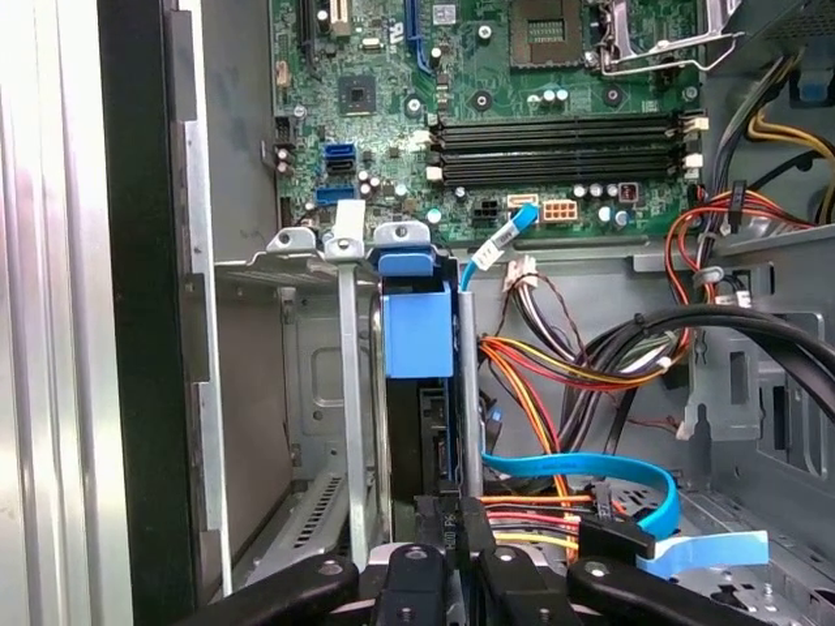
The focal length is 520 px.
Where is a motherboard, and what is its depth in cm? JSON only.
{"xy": [450, 114], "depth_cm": 29.6}
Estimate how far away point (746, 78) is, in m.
0.300
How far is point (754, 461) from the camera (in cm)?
26.0
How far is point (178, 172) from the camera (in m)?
0.147
